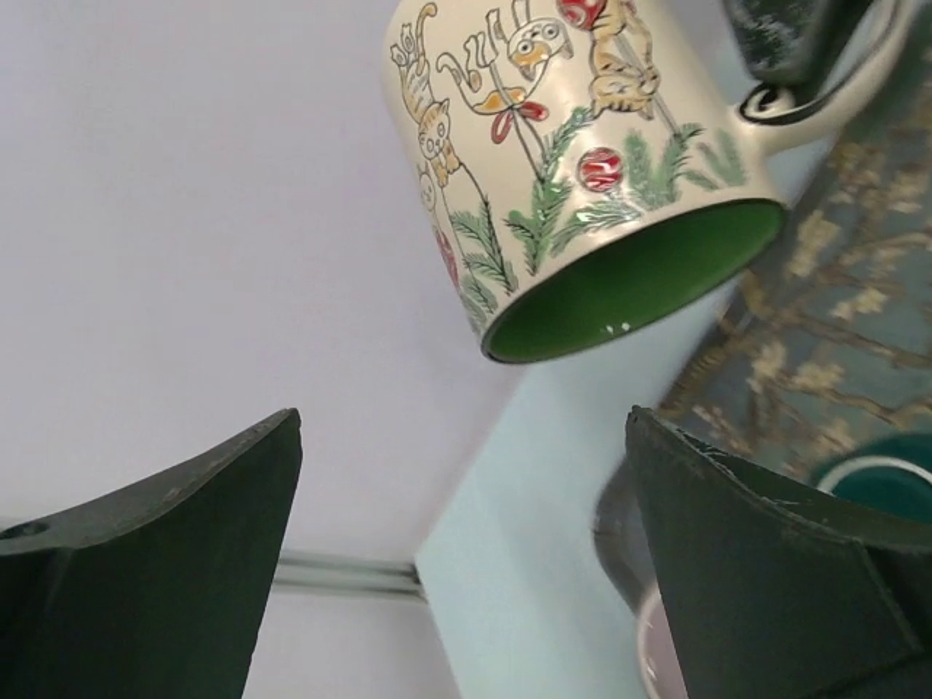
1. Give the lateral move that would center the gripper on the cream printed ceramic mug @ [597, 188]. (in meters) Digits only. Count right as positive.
+0.035
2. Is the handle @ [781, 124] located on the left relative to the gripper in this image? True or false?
False
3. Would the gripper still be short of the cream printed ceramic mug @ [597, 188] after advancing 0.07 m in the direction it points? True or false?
False
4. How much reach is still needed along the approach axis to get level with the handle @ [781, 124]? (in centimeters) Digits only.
6.9
